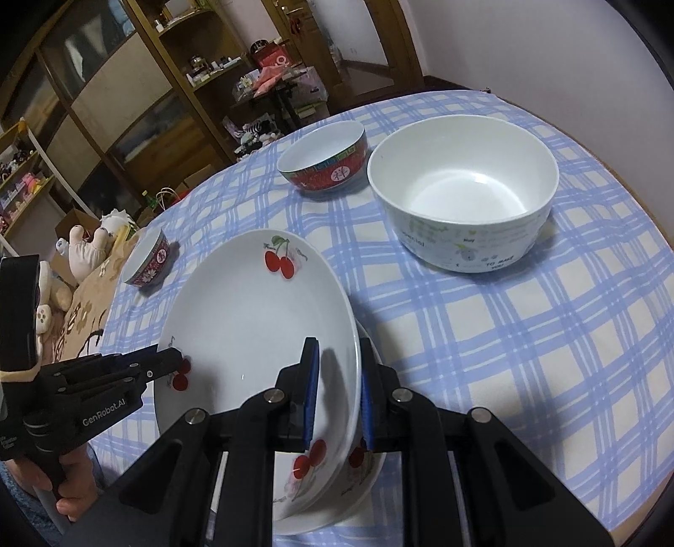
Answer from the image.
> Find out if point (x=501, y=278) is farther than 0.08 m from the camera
yes
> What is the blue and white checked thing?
A tablecloth.
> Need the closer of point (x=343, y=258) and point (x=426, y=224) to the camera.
point (x=426, y=224)
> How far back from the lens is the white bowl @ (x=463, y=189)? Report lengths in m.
approx. 0.220 m
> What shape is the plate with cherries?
The plate is round.
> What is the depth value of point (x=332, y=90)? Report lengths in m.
approx. 1.588 m
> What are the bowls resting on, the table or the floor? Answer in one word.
Table
